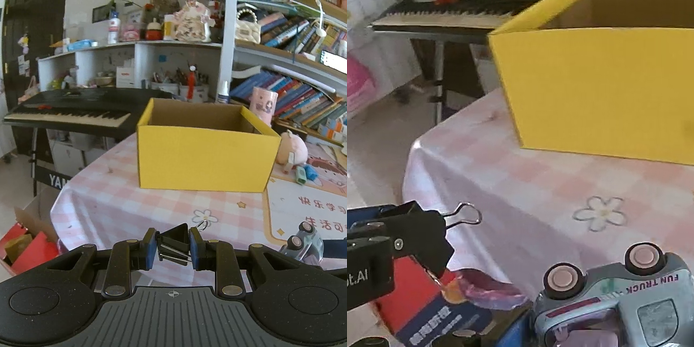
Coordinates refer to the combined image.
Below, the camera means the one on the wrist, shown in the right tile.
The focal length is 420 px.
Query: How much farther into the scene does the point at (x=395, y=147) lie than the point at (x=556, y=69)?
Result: About 189.4 centimetres
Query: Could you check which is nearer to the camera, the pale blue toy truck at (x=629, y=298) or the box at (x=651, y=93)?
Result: The pale blue toy truck
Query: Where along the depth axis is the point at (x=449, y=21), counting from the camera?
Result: About 90.6 centimetres
